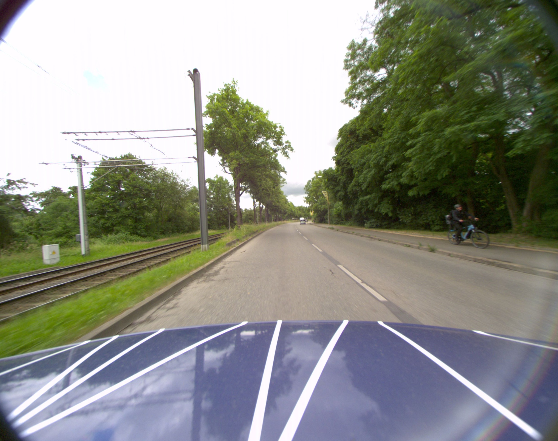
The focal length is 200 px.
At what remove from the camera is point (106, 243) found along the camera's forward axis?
1928cm

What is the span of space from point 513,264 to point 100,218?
101 ft

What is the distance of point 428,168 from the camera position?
30.6ft

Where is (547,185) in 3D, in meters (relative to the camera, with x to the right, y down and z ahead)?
(10.88, -1.53, 7.99)

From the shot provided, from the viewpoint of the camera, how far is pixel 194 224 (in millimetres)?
38160

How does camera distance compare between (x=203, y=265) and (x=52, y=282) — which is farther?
(x=52, y=282)

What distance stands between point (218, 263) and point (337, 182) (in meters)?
23.9

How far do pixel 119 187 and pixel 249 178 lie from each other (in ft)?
52.6

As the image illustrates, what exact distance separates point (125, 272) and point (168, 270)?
191 inches

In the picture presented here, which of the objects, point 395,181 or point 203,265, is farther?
point 395,181

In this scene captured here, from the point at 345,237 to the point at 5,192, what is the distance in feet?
84.2

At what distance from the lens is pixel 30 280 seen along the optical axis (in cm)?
915

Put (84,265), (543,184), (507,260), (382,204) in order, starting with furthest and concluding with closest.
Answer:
(382,204)
(84,265)
(543,184)
(507,260)

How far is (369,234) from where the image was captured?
18340 mm

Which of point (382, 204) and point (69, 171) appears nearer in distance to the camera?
point (69, 171)

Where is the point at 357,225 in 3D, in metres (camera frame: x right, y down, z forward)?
(11.21, 0.43, 28.52)

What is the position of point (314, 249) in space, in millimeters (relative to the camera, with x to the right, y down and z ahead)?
(2069, 1565, 11647)

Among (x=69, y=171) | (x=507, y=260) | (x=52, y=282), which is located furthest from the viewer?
(x=69, y=171)

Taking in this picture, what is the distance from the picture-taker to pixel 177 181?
28.0m

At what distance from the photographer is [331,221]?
4476 centimetres

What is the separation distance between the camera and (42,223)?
63.1ft

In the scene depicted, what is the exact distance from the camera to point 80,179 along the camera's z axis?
14128mm

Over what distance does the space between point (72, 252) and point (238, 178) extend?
46.0 feet
